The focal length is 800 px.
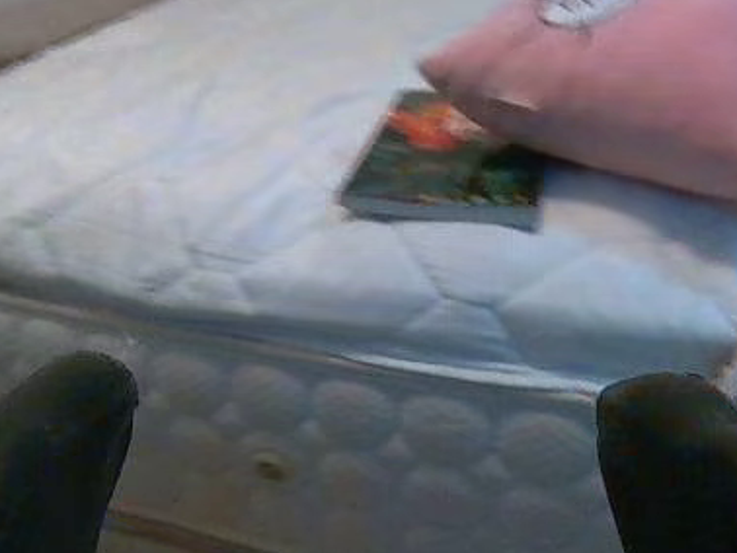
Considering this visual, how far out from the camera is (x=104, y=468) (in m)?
0.09

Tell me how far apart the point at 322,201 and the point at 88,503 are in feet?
1.69

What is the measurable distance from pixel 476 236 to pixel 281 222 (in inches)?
5.67

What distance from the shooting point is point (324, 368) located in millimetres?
546

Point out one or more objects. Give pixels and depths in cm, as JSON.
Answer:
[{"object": "book", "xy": [441, 160], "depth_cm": 60.4}, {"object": "pink pillow", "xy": [685, 39], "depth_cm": 49.5}]

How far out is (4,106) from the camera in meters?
0.84

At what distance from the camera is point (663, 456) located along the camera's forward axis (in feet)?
0.28

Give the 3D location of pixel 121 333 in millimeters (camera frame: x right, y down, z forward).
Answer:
(-193, 45, 605)

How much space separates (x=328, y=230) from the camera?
568 mm

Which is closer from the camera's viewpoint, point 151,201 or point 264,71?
point 151,201

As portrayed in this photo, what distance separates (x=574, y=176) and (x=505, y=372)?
0.500 ft

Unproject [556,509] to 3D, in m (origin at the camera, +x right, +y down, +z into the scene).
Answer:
(0.125, 0.156, 0.532)

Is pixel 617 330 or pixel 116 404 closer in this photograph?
pixel 116 404

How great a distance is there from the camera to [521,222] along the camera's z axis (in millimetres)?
533

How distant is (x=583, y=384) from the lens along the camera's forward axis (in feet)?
1.63

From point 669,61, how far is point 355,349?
258mm

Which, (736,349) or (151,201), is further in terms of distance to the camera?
(151,201)

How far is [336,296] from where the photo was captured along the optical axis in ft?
1.76
